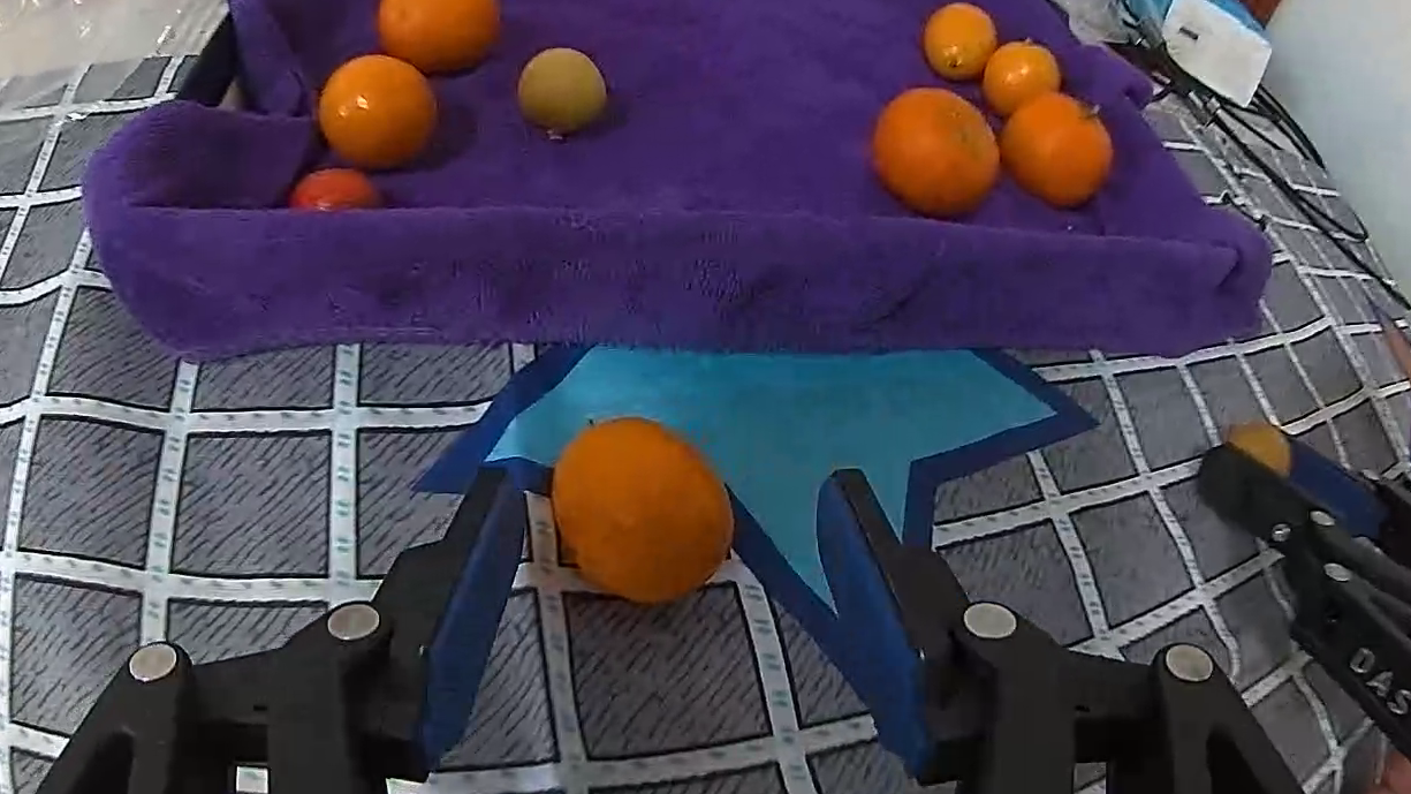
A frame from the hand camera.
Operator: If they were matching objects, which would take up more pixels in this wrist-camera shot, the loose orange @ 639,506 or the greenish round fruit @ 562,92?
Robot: the loose orange
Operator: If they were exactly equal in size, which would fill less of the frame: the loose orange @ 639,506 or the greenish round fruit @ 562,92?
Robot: the greenish round fruit
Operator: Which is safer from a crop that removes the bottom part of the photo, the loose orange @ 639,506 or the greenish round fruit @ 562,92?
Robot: the greenish round fruit
